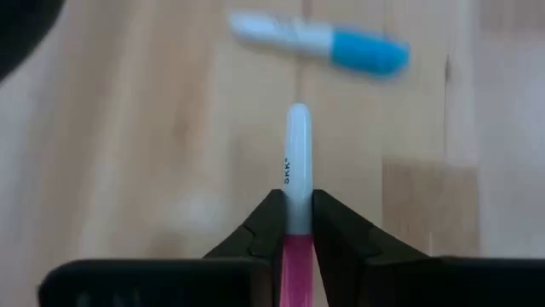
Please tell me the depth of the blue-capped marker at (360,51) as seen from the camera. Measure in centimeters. 13.0
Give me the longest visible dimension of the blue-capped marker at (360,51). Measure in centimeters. 9.0
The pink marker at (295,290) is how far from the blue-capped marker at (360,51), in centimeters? 10.8
